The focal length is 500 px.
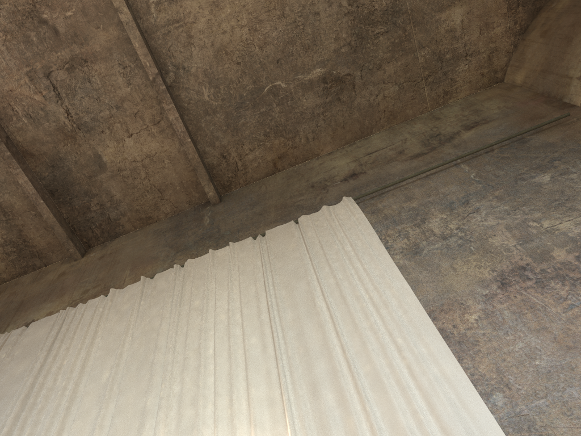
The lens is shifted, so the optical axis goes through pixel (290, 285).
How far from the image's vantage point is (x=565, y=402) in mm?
3916

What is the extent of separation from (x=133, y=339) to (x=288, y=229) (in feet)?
9.41

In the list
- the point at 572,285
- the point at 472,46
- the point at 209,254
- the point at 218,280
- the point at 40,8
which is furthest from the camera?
the point at 472,46

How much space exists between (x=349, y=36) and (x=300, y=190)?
3059 millimetres

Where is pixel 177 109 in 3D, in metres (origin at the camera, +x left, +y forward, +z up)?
(2.14, 9.48, 3.34)

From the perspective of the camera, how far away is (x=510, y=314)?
489 cm

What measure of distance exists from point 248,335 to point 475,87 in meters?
7.64

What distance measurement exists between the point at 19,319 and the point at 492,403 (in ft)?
27.3

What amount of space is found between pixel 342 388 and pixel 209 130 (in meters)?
7.01

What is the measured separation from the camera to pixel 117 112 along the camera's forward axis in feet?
31.4

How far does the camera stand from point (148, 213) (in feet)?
35.0

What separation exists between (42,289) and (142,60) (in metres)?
4.81

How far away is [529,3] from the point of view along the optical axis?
9497mm

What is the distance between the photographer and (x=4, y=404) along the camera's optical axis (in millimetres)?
6575

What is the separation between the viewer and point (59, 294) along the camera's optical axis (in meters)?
9.41

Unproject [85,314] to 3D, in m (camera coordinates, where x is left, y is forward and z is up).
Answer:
(3.23, 7.88, -0.46)

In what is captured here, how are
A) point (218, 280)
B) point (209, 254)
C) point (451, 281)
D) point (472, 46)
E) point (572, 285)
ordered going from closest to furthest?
point (572, 285), point (451, 281), point (218, 280), point (209, 254), point (472, 46)

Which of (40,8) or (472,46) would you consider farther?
(472,46)

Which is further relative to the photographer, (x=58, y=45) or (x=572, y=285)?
(x=58, y=45)

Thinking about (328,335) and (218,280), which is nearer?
(328,335)

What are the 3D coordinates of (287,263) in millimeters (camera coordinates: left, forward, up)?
(43, 6931, 302)

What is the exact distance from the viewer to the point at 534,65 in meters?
9.26

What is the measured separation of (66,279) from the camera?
9.96 metres
